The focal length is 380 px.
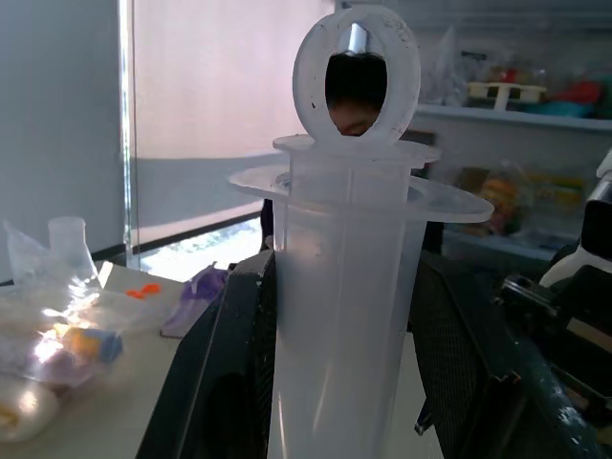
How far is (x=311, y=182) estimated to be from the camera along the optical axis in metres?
0.083

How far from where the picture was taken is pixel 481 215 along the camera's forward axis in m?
0.081

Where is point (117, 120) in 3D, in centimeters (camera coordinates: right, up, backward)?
(-47.8, 29.2, -95.2)

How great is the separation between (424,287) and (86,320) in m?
0.455

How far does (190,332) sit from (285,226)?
3.3 centimetres

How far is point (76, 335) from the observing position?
40.8cm

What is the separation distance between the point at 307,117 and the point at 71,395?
430 mm

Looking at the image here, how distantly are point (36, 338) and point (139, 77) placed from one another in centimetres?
81.6

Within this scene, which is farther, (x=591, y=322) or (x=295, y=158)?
(x=591, y=322)

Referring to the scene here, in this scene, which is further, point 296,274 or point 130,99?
point 130,99

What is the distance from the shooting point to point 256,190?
89 millimetres

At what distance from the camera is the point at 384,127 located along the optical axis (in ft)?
0.277

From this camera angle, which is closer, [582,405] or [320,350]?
[320,350]

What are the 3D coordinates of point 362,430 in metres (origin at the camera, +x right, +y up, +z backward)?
(0.016, -0.054, -0.102)

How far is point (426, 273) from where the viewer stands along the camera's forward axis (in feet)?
0.276

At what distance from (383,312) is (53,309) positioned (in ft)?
1.469

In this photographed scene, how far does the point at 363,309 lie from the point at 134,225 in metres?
1.083

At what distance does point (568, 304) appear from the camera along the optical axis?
148 millimetres

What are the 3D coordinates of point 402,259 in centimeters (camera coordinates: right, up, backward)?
(2.2, -0.6, -8.5)

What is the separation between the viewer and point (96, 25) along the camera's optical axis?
850mm

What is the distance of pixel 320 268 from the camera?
0.087 m

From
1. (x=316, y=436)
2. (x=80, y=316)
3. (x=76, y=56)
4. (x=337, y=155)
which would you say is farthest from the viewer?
(x=76, y=56)

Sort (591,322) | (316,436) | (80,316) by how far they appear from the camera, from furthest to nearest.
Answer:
(80,316)
(591,322)
(316,436)
